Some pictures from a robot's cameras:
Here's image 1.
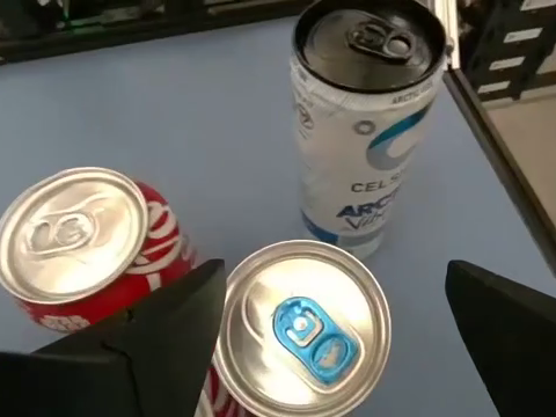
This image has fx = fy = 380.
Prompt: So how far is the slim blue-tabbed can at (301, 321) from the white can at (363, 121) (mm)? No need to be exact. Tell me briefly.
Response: About 73 millimetres.

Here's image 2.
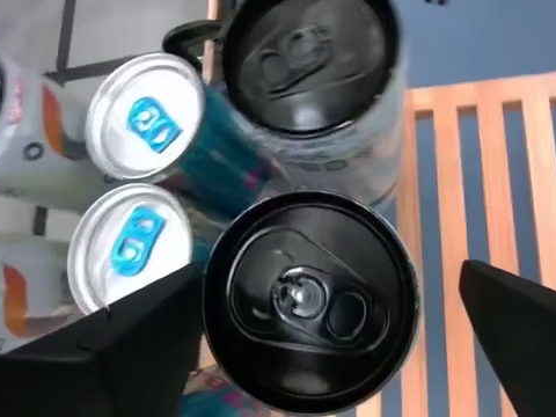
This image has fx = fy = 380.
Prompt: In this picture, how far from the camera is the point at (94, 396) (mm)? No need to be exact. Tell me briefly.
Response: Close to 58 millimetres.

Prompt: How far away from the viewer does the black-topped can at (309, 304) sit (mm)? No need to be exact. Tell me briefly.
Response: Somewhere near 95 millimetres.

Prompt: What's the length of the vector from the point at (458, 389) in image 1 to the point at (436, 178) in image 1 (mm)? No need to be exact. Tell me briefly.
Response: They're about 151 millimetres apart.

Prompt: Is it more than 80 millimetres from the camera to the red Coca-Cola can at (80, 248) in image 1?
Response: yes

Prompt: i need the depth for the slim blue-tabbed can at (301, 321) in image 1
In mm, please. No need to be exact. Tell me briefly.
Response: 115 millimetres or so.

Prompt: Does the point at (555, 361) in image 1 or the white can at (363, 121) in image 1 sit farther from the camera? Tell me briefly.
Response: The farther one is the white can at (363, 121) in image 1.

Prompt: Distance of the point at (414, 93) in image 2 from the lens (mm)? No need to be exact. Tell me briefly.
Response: Estimated at 274 millimetres.

